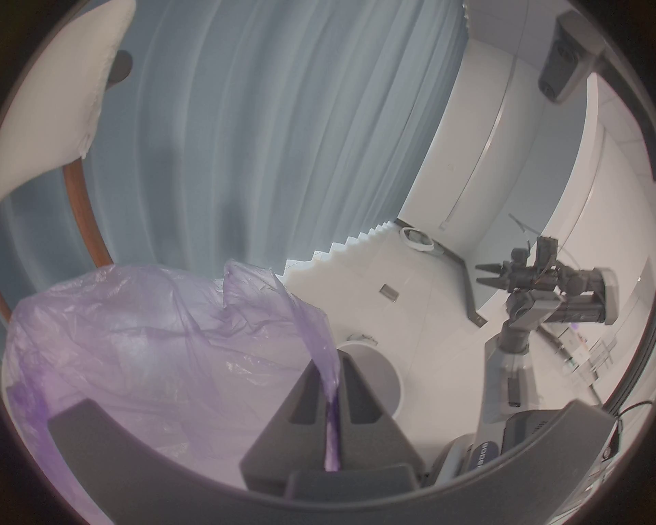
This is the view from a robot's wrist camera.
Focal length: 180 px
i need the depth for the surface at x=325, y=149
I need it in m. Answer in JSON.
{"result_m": 0.656}

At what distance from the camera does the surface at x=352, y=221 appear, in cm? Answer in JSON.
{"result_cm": 119.0}

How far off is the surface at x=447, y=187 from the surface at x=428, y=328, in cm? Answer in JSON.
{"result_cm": 168.9}

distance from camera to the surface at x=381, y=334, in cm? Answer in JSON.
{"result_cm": 79.1}

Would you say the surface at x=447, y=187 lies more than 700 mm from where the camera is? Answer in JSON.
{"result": true}

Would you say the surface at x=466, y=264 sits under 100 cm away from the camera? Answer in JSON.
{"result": false}

